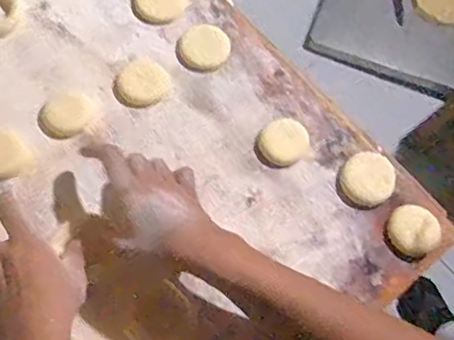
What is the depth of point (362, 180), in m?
0.544
